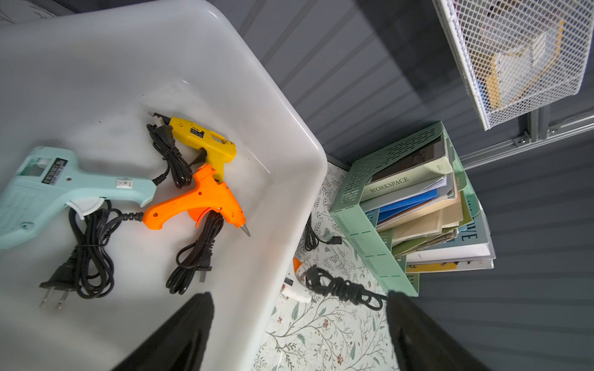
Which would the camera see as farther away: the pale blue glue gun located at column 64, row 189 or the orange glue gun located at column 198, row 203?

The orange glue gun

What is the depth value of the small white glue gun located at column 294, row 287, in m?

Around 0.383 meters

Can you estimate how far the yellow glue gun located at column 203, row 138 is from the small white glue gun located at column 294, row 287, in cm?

Around 29.0 centimeters

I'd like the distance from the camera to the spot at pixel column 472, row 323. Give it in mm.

Around 611 millimeters

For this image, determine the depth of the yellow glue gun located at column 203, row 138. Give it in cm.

Around 33.2 centimeters

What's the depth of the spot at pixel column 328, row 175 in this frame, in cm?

Around 60.4 centimeters

